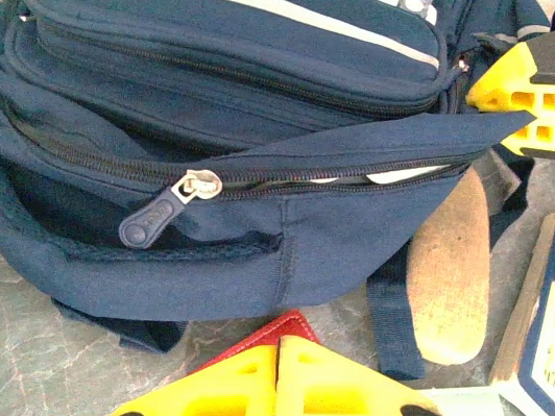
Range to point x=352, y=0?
226 mm.

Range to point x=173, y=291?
164 mm.

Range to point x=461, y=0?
281 mm.

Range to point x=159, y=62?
190 mm.

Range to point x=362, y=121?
200 mm.

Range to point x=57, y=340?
203 mm.

